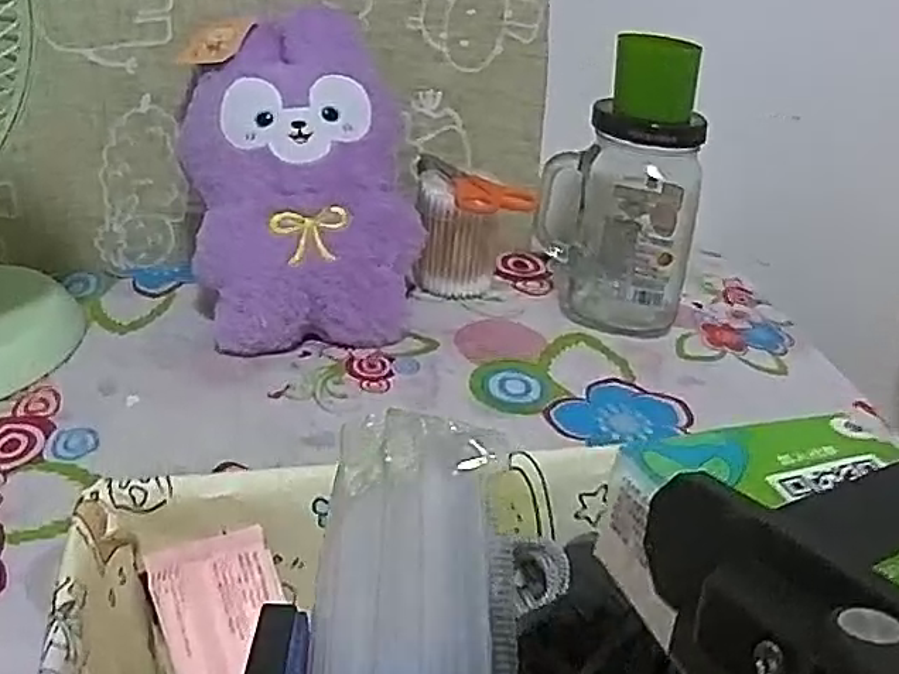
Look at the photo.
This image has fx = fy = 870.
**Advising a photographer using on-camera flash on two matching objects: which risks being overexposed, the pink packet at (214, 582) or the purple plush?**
The pink packet.

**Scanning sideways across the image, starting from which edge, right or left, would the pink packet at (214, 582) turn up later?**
Right.

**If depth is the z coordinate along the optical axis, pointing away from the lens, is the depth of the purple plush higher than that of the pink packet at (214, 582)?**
Yes.

